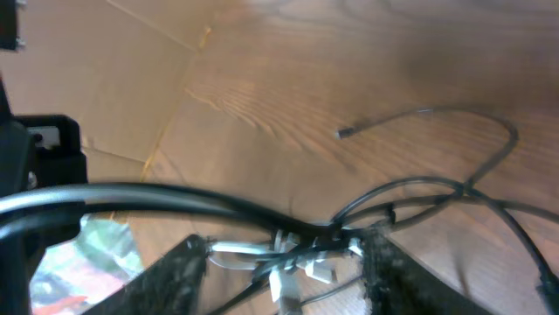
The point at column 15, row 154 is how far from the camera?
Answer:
The point at column 15, row 154 sits about 5 inches away.
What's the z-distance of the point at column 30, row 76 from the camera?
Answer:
The point at column 30, row 76 sits about 26 inches away.
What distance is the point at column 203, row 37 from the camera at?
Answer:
About 34 inches from the camera.
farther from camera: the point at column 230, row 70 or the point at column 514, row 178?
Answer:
The more distant is the point at column 230, row 70.
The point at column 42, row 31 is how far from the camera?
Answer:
About 26 inches.
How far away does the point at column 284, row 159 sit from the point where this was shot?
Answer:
The camera is 18 inches from the point at column 284, row 159.
